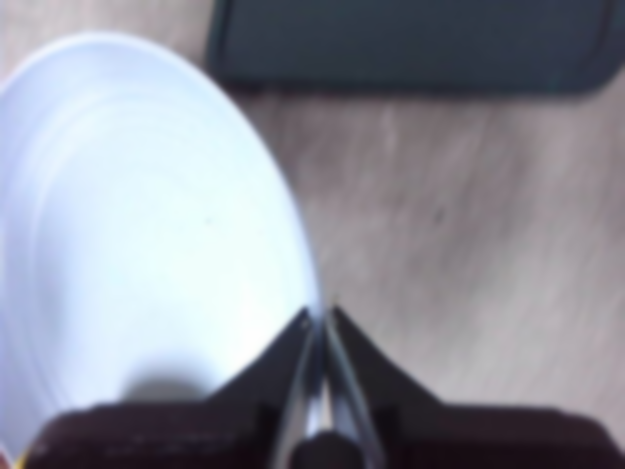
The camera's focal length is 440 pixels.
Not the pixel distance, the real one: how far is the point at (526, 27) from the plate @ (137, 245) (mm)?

229 mm

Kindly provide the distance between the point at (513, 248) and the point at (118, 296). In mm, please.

198 mm

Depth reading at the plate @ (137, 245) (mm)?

181 mm

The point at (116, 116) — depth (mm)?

169 mm

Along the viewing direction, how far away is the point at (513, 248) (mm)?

240 mm

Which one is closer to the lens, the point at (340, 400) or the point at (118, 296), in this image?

The point at (340, 400)

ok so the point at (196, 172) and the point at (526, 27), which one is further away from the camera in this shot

The point at (526, 27)

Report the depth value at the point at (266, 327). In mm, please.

158 mm

